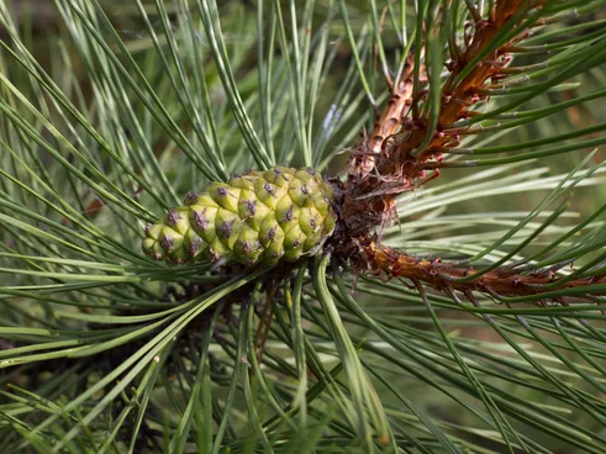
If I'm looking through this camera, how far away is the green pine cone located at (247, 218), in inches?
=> 12.1 inches
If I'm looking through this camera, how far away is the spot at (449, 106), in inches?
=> 11.8 inches
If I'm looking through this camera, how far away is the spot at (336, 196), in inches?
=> 13.0 inches
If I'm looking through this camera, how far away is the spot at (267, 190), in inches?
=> 12.3 inches
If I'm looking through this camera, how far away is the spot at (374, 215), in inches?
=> 12.7 inches
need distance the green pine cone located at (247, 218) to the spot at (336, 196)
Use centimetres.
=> 3.4 centimetres
